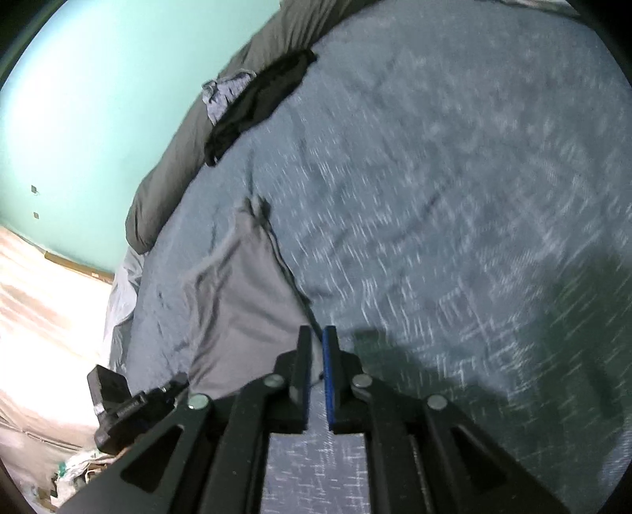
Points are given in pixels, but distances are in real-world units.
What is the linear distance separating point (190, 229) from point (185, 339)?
315 millimetres

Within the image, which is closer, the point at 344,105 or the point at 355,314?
the point at 355,314

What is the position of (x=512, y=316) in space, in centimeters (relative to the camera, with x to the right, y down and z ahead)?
(8.7, 1.9, 8.1)

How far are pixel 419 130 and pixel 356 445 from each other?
8.58 inches

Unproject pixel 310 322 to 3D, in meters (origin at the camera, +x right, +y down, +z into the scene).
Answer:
(-0.005, 0.036, 0.174)

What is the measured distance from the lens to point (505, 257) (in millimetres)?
92

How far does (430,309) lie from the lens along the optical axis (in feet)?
0.379

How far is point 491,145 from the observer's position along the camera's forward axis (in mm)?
108

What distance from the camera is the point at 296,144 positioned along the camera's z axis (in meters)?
0.288

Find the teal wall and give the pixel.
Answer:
(98, 99)

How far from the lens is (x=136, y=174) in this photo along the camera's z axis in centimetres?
102.1

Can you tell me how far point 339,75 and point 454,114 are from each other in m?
0.259

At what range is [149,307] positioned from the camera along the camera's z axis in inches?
26.37

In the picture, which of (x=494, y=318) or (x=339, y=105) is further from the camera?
(x=339, y=105)

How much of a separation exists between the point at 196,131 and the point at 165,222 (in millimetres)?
465

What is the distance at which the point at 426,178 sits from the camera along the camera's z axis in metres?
0.139

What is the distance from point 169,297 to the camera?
0.486 metres

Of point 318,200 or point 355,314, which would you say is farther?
point 318,200
